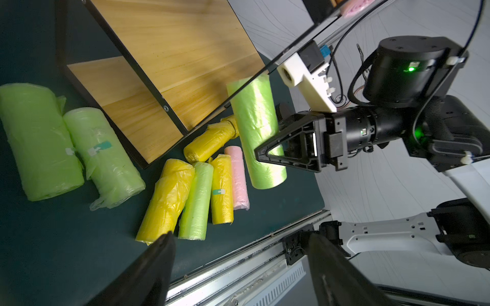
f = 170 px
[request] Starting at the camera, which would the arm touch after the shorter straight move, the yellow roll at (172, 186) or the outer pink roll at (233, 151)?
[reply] the yellow roll
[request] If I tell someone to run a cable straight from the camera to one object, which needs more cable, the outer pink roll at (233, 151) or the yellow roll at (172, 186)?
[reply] the outer pink roll
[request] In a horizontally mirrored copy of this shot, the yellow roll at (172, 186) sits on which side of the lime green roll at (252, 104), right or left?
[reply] right
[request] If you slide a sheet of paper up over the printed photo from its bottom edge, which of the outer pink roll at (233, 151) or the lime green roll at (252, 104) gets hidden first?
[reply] the outer pink roll
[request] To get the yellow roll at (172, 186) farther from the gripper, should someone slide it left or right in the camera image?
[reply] left
